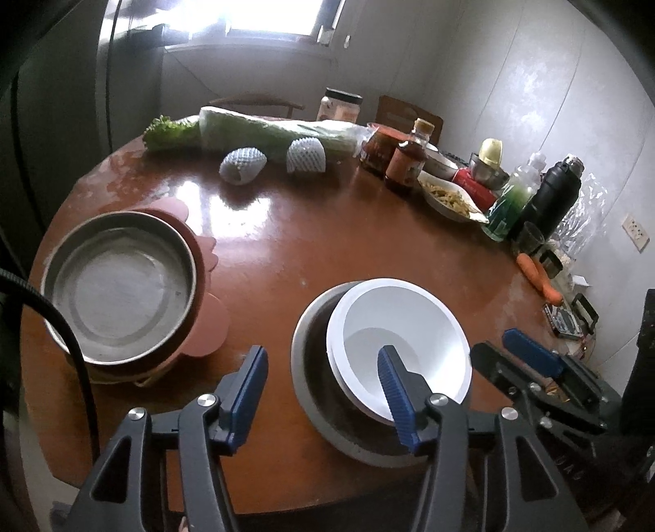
- Identify the one closer to the camera: the point at (355, 486) or the white bowl at (401, 327). Answer in a sentence.
- Checking the point at (355, 486) against the white bowl at (401, 327), the one with less depth is the point at (355, 486).
- From the camera, how far is the pink flower-shaped mat at (208, 323)? Answer in a sentence.
- From the viewpoint of this photo, the pink flower-shaped mat at (208, 323) is 15.9cm away.
- What's the depth of the wrapped cabbage at (278, 131) in this frame? Answer in a sentence.
- The estimated depth of the wrapped cabbage at (278, 131) from the camera is 34.2cm.
- What's the camera's distance to the point at (240, 278)? Answer in a sentence.
- The distance from the camera to the point at (240, 278) is 23.1cm.
- Between the wider grey metal bowl at (310, 368) and the green bottle at (511, 201), what's the distance? Answer in a sentence.
- The real-world distance between the wider grey metal bowl at (310, 368) and the green bottle at (511, 201) is approximately 51.5cm.
- I need to know which is nearer the camera, the green bottle at (511, 201) or the shallow metal plate at (119, 286). Answer in a sentence.
- Between the green bottle at (511, 201) and the shallow metal plate at (119, 286), the one closer to the camera is the shallow metal plate.
- Given the point at (165, 120) and the wider grey metal bowl at (310, 368), return the one farther from the camera. Answer in a sentence.
- Of the point at (165, 120) and the wider grey metal bowl at (310, 368), the camera is farther from the point at (165, 120).
